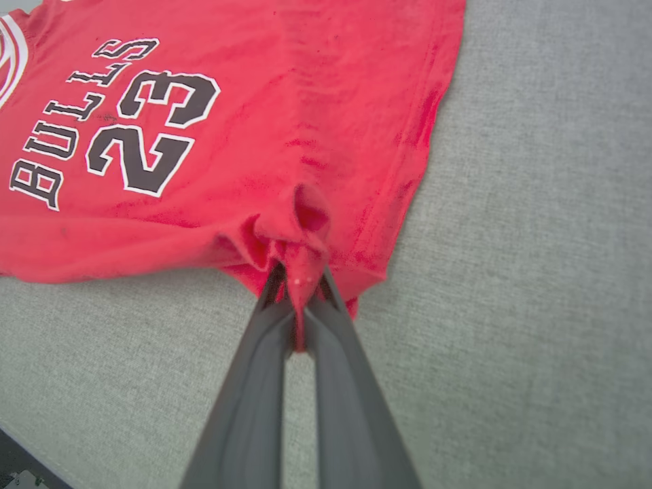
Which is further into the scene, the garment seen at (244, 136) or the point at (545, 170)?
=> the garment seen at (244, 136)
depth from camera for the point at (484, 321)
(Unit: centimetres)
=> 14.2 centimetres
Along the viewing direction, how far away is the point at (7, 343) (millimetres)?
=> 192 millimetres
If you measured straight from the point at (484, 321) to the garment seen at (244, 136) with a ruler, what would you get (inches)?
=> 6.2 inches
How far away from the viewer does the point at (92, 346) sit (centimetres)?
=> 17.5 centimetres
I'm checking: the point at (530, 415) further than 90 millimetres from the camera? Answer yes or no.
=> yes
